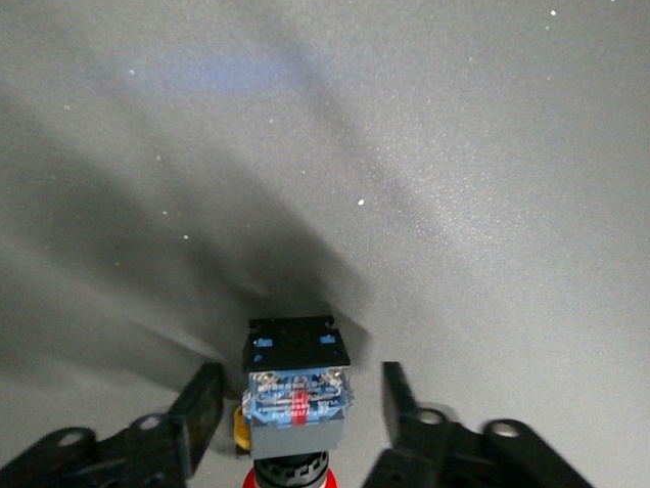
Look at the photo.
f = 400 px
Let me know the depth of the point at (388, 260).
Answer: 6 in
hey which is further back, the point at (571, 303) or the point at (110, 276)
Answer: the point at (571, 303)
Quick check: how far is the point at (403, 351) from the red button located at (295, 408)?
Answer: 2 in
